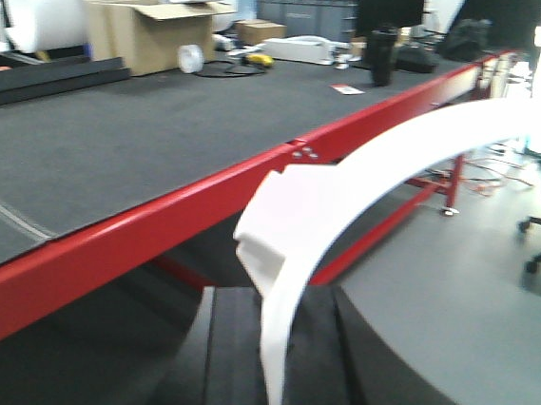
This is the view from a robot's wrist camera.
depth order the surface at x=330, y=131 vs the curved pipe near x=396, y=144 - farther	the surface at x=330, y=131
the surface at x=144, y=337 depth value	1.6 m
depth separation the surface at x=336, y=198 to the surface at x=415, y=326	1.5 m
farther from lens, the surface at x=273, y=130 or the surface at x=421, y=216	the surface at x=421, y=216
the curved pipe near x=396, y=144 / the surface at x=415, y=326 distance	1.6 m
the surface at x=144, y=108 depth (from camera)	1.3 m
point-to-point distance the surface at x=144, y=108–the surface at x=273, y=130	0.4 m
